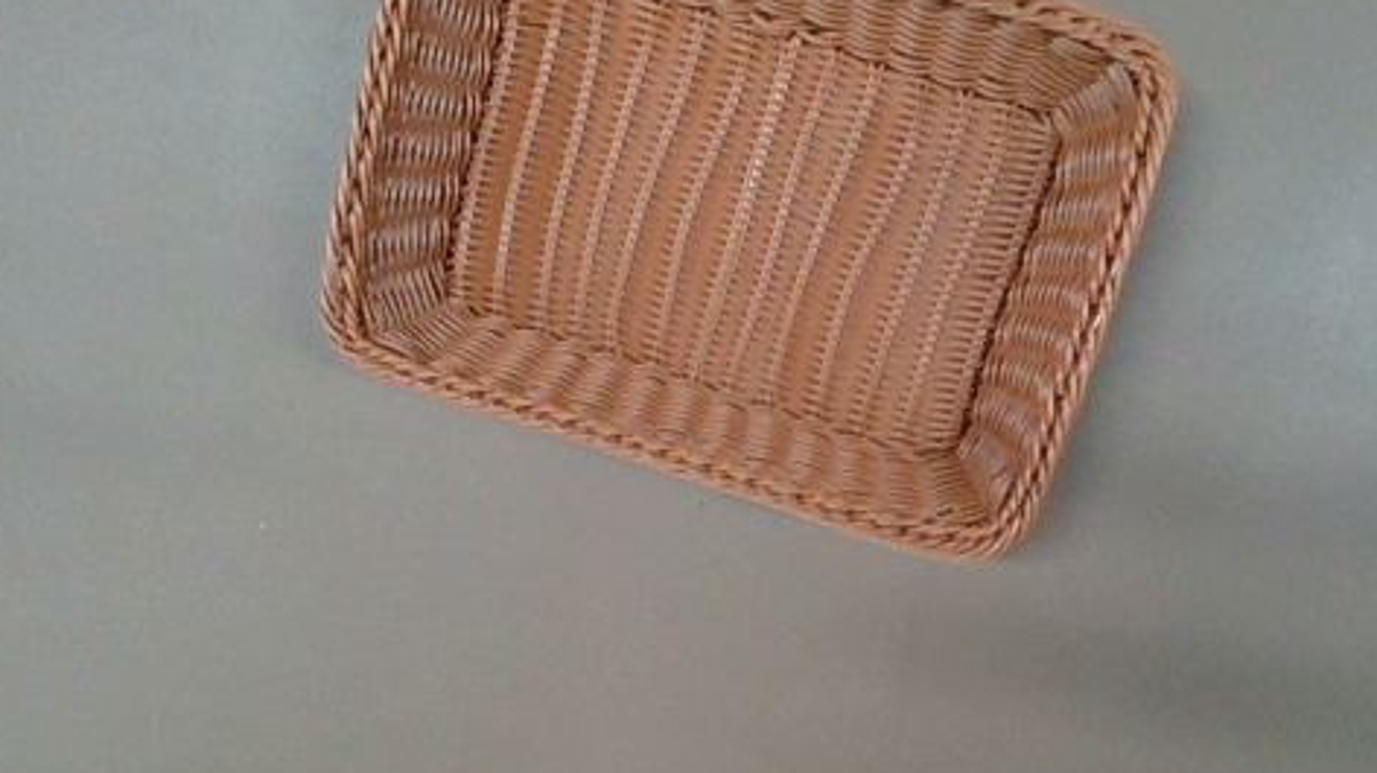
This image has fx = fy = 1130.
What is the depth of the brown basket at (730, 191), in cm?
49.8
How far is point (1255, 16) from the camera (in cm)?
52.4
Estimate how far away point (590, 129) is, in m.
0.550
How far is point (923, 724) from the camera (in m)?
0.600
